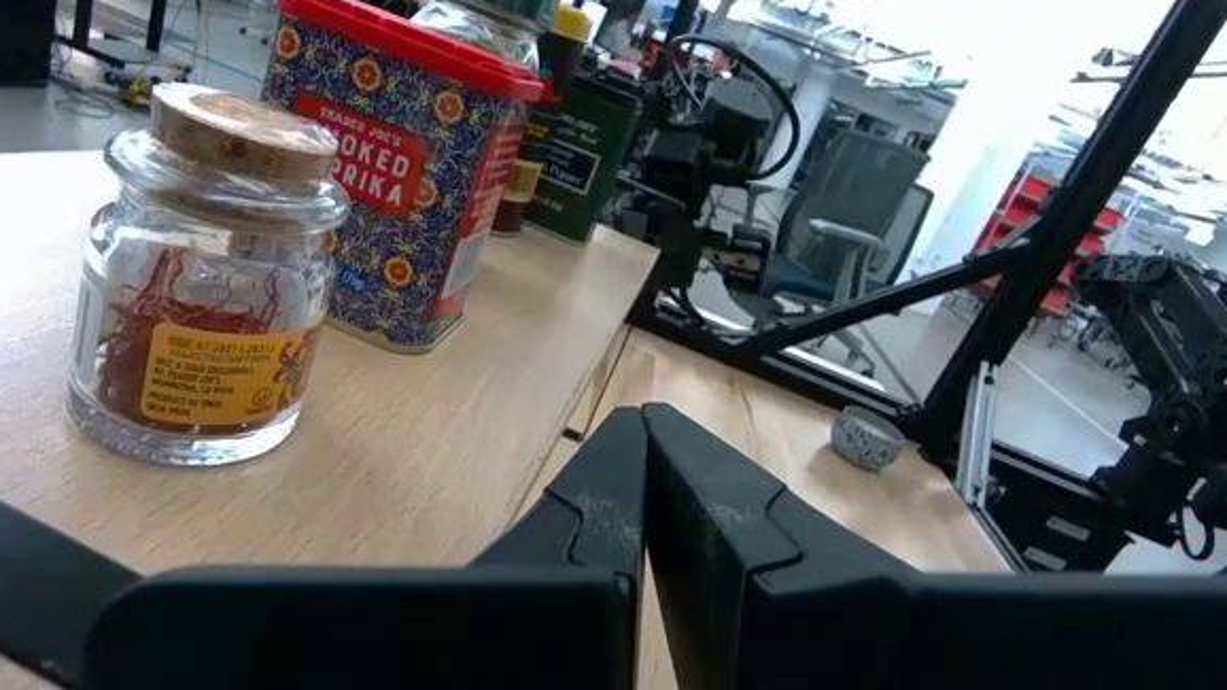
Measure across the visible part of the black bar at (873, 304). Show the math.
Real size ~ 30.2 cm
Edges: (745, 351), (1031, 248)
Apparent size = sqrt((1031 - 745)**2 + (351 - 248)**2) = 304 px
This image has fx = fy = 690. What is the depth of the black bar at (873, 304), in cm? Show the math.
Depth = focal length * real size / apparent size = 690 * 30.2 / 304 = 68.5 cm
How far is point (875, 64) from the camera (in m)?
4.47
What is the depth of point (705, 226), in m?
0.58
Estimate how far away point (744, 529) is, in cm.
6.5
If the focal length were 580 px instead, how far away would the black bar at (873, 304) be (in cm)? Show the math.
Depth = focal length * real size / apparent size = 580 * 30.2 / 304 = 57.6 cm
